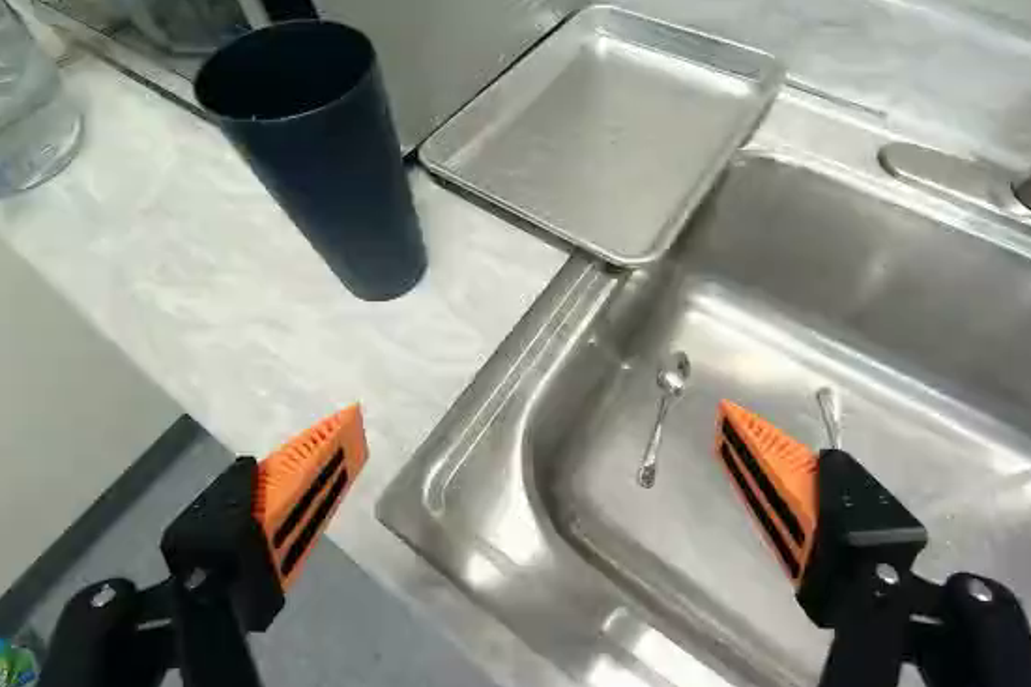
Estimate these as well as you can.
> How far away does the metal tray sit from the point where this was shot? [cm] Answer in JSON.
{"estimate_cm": 43.2}
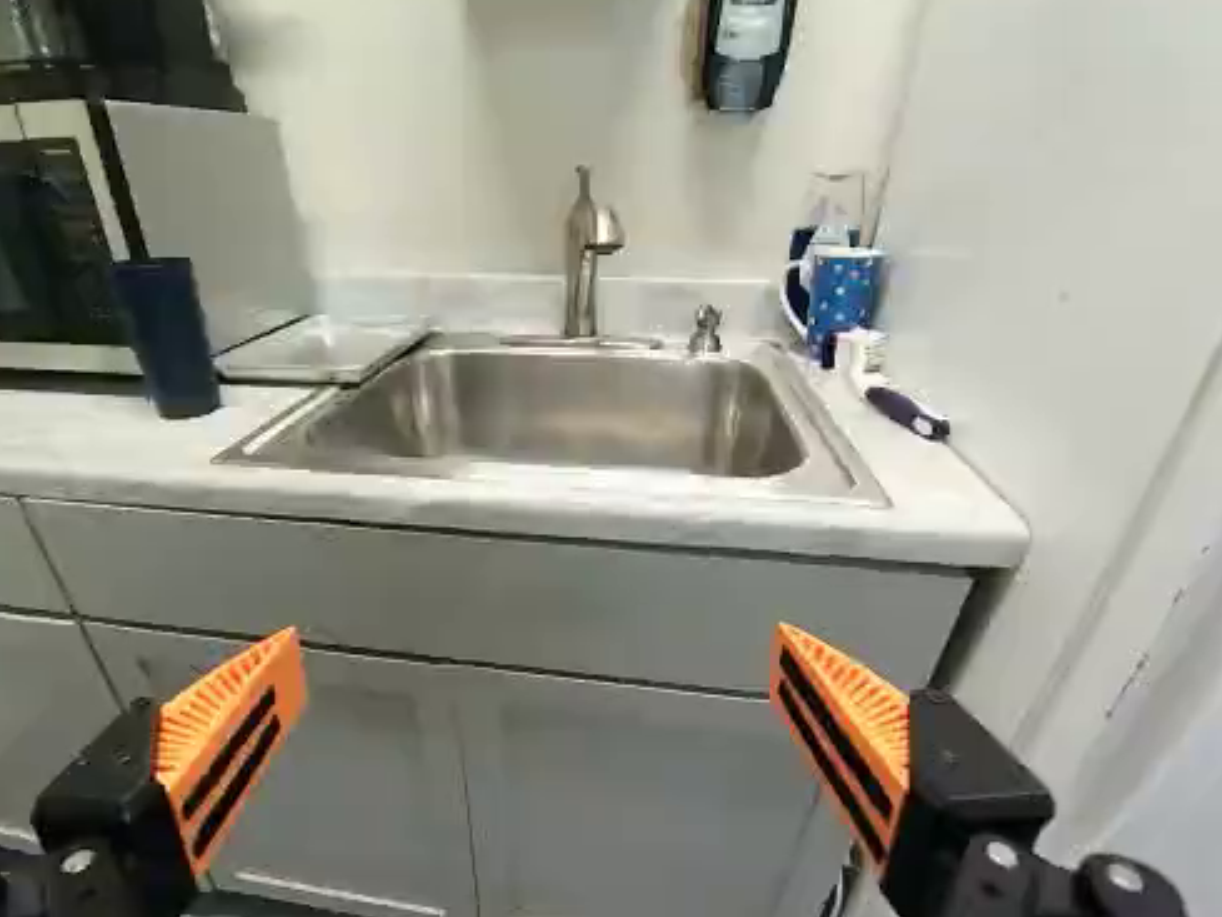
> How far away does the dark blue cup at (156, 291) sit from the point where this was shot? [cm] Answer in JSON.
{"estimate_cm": 60.9}
